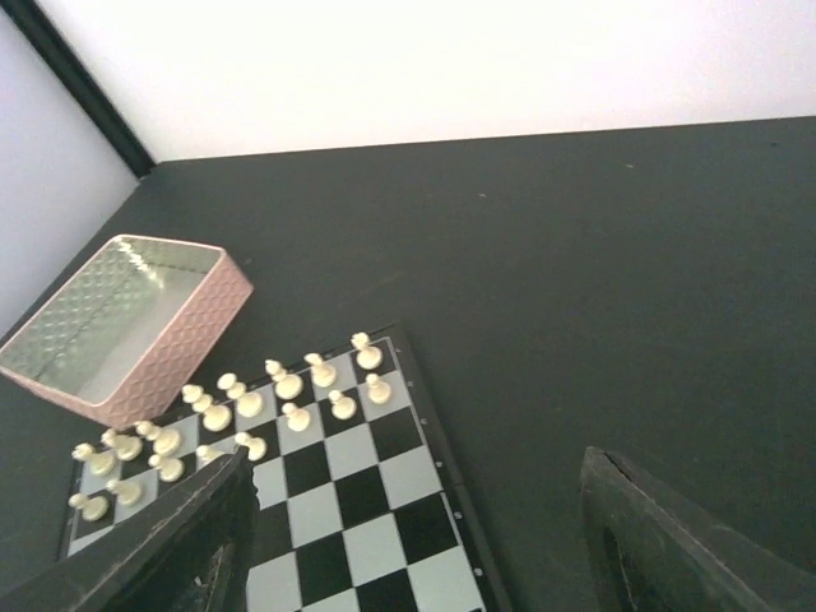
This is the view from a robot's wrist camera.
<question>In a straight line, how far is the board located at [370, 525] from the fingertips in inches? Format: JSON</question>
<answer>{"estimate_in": 8.7}</answer>
